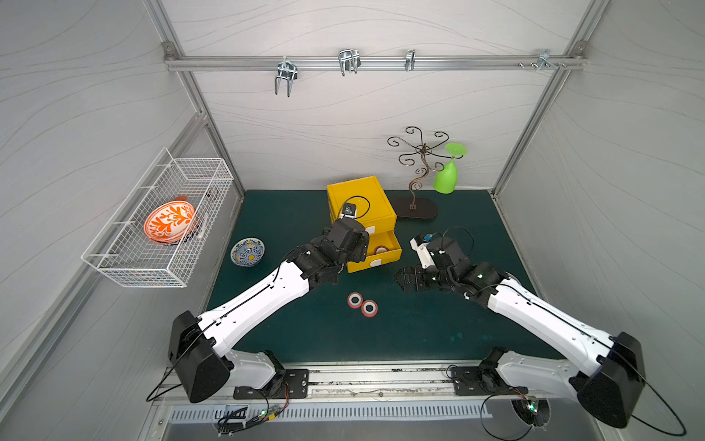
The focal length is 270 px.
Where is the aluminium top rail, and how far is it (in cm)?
(575, 63), 80.6 cm
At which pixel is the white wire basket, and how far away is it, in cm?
(160, 233), 65.8 cm
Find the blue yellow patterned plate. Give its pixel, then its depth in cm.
(247, 252), 101.6 cm
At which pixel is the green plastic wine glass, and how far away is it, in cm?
(445, 180), 97.5 cm
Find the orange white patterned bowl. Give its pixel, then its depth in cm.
(169, 222), 68.3 cm
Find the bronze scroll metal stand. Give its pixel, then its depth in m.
(411, 207), 1.154 m
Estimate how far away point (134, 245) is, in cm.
63.8
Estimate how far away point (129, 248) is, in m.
0.62
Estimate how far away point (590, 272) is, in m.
0.78
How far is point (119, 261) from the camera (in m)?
0.60
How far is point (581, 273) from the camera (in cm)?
77.7
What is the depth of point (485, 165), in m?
1.17
